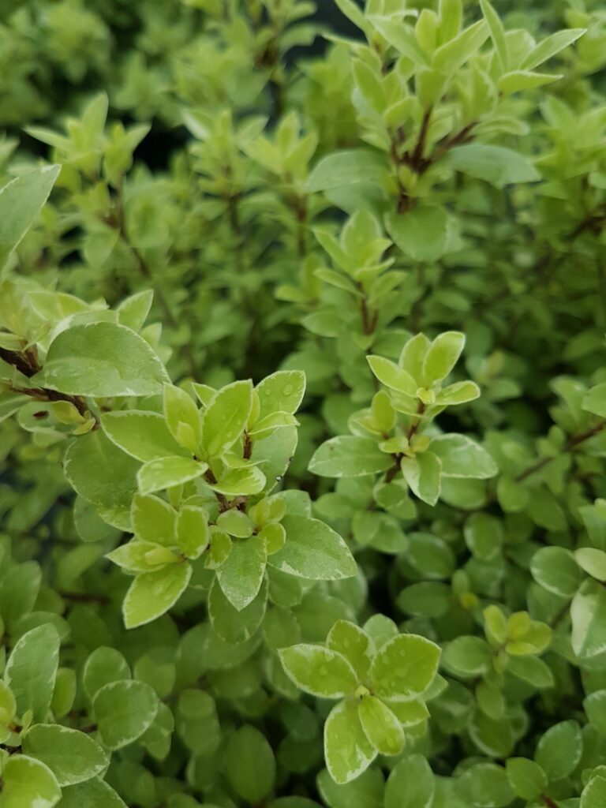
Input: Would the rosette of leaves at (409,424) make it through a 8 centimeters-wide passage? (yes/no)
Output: yes
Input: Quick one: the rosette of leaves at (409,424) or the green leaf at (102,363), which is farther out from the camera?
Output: rosette of leaves
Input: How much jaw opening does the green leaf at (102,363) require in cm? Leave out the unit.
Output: 1.5
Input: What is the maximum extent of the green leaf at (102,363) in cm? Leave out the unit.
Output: 2.4
